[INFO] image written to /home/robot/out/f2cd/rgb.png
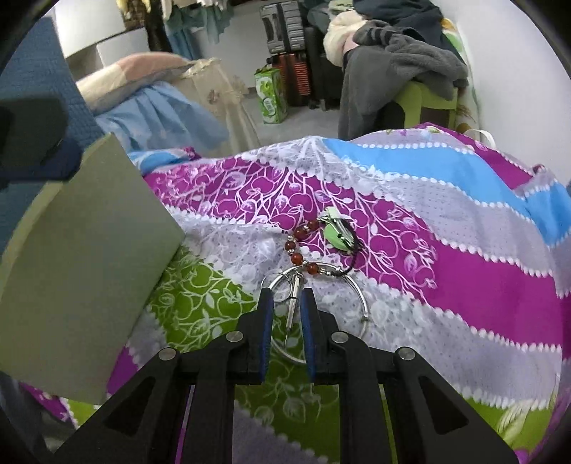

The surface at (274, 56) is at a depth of 110.0 cm.
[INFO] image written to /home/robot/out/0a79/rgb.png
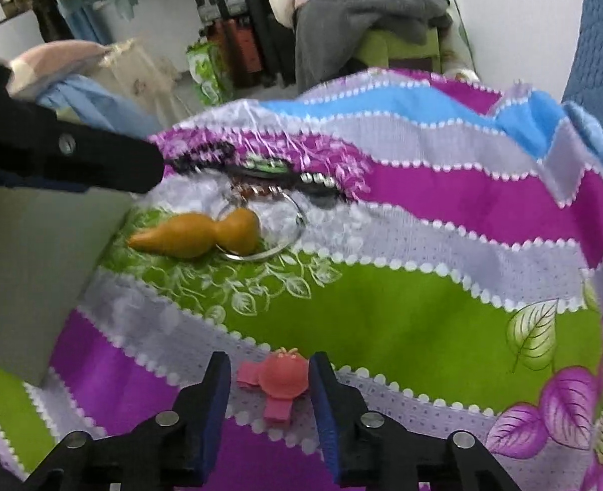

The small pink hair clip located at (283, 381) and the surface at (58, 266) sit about 17.3 cm from each other.
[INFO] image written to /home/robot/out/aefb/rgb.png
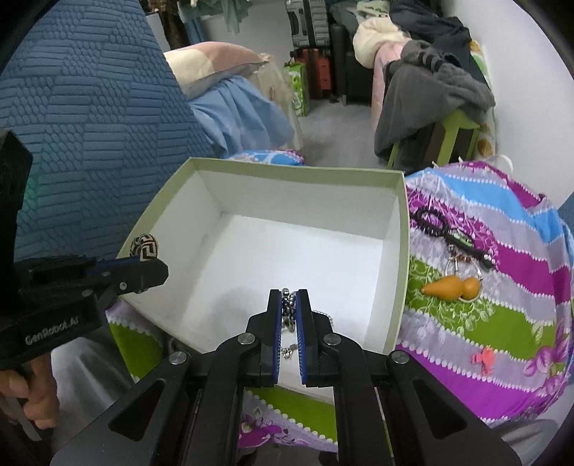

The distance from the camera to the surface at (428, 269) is 21.5 cm.
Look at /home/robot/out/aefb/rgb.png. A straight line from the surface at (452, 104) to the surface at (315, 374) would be 68.9 cm long.
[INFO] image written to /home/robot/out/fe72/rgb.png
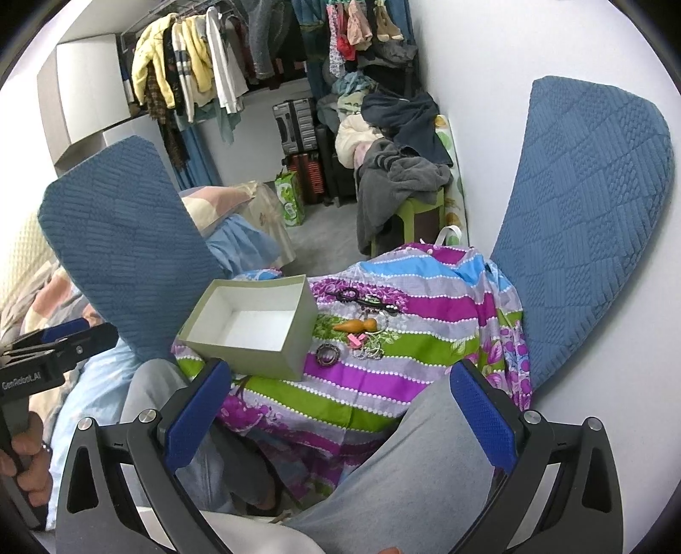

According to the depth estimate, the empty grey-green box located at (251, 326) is 59.3 cm from the camera.
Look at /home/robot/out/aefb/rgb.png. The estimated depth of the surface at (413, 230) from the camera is 24.8 cm.
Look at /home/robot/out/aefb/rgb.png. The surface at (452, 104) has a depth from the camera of 38.4 cm.
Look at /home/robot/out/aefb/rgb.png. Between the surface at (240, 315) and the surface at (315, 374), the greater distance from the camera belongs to the surface at (240, 315).
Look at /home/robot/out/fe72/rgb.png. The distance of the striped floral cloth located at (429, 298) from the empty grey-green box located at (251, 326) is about 42.0 cm.
